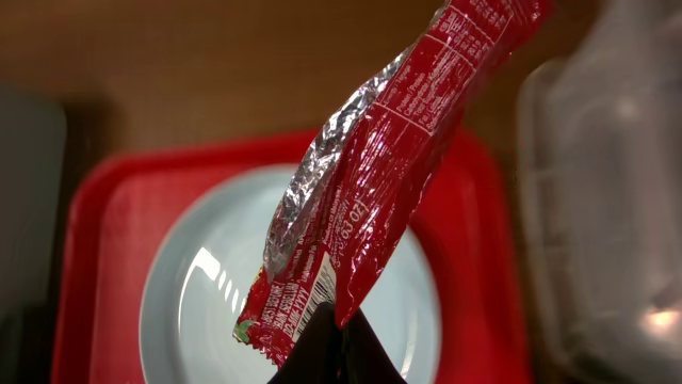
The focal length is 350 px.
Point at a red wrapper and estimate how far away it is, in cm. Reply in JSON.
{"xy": [396, 144], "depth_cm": 7.7}
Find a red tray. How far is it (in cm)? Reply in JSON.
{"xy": [135, 195], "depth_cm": 26.1}
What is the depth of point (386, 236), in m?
0.07
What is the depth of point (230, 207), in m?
0.23
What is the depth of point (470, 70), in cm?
8.2
